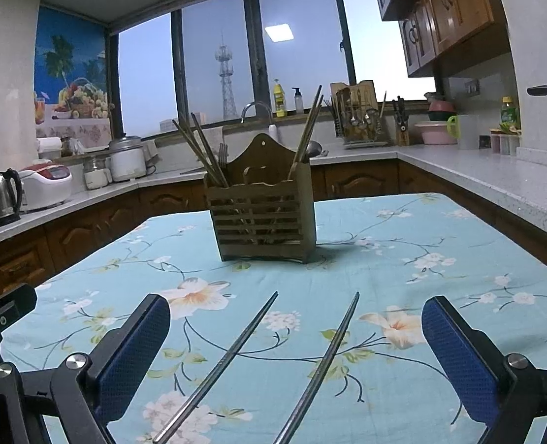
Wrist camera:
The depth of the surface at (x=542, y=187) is 0.399 metres.
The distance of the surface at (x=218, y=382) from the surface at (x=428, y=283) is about 0.241 metres.
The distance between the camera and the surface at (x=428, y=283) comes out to 0.304 metres.
